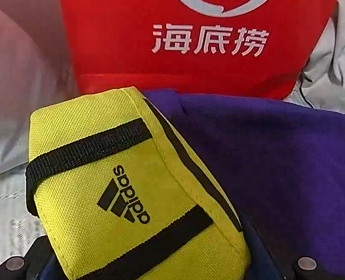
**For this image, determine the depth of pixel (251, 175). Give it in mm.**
about 229 millimetres

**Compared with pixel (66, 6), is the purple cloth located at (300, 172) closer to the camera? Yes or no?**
no

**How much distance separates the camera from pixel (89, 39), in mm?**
about 182 millimetres

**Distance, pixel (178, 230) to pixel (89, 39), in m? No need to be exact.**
about 0.15 metres

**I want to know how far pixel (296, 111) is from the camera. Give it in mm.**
about 245 millimetres

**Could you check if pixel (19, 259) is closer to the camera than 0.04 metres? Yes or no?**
no

